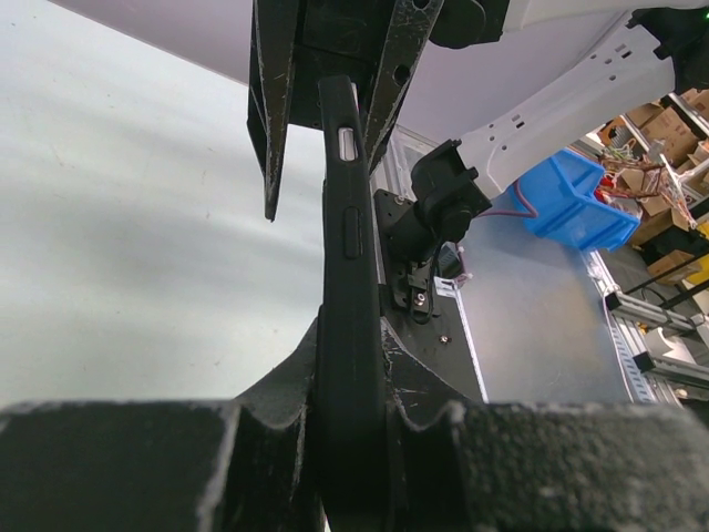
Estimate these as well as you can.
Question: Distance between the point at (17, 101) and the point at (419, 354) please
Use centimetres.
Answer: Somewhere around 46.9 centimetres.

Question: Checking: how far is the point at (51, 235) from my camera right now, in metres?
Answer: 0.347 metres from the camera.

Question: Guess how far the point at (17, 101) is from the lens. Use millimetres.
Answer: 406 millimetres or so.

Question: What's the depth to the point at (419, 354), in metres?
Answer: 0.474 metres.

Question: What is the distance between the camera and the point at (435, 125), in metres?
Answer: The depth is 0.800 metres.

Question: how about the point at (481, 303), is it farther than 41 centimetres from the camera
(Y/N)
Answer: Y

